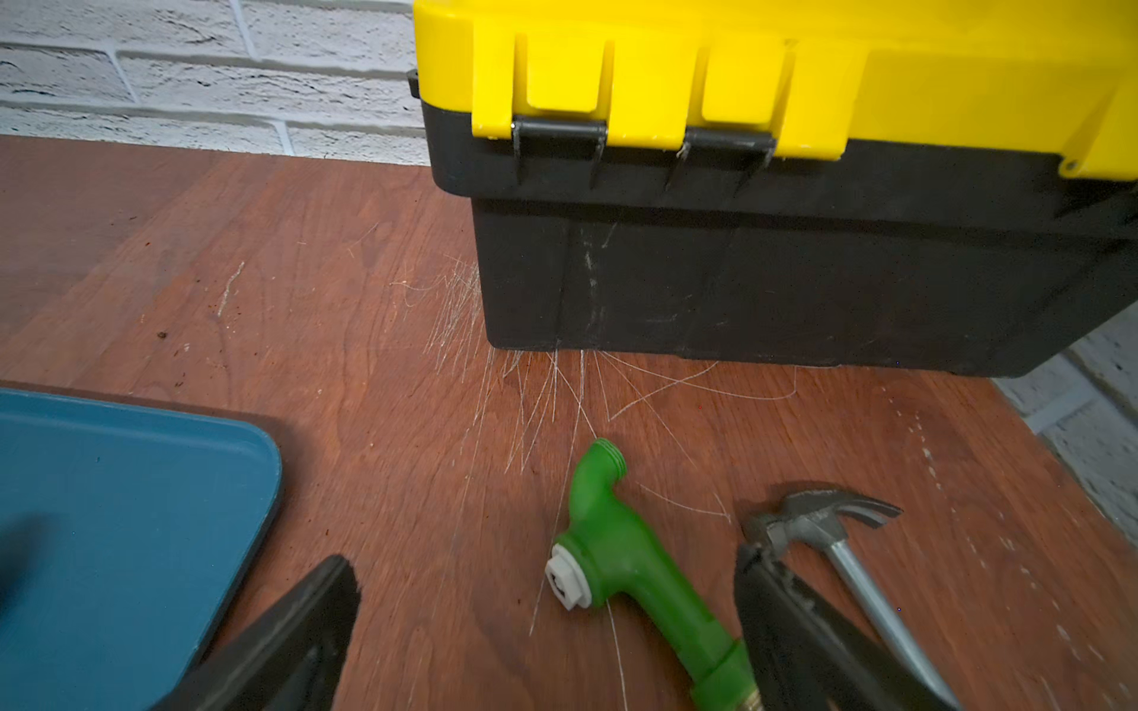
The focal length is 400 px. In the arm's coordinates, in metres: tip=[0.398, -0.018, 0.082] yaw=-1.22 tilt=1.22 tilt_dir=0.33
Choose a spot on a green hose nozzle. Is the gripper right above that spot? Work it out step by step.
Green hose nozzle: at (622, 554)
Where the gripper would land: (542, 636)
Offset right in the picture ≈ 0.027 m
Offset up in the picture ≈ 0.019 m
Picture right, in the arm's axes = (cos(yaw), sin(yaw)) = (cos(-1.22), sin(-1.22)) = (0.344, -0.939)
Picture up, in the arm's axes = (-sin(yaw), cos(yaw)) = (0.939, 0.344)
Move = offset right × picture right + offset up × picture up = 0.027 × (0.344, -0.939) + 0.019 × (0.939, 0.344) = (0.027, -0.019) m
Target = tip + move = (0.398, -0.018) + (0.027, -0.019) = (0.425, -0.037) m
Length of the move = √(0.027² + (-0.019)²) = 0.033 m
Lined up (within 0.02 m)? 0.033 ≥ 0.02, so no
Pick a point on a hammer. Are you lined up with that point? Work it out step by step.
Hammer: at (826, 516)
Where the gripper would land: (542, 636)
Offset right in the picture ≈ 0.116 m
Offset up in the picture ≈ 0.037 m
Picture right, in the arm's axes = (cos(yaw), sin(yaw)) = (cos(-1.22), sin(-1.22)) = (0.344, -0.939)
Picture up, in the arm's axes = (-sin(yaw), cos(yaw)) = (0.939, 0.344)
Move = offset right × picture right + offset up × picture up = 0.116 × (0.344, -0.939) + 0.037 × (0.939, 0.344) = (0.075, -0.096) m
Target = tip + move = (0.398, -0.018) + (0.075, -0.096) = (0.473, -0.114) m
Length of the move = √(0.075² + (-0.096)²) = 0.122 m
Lined up (within 0.02 m)? 0.122 ≥ 0.02, so no
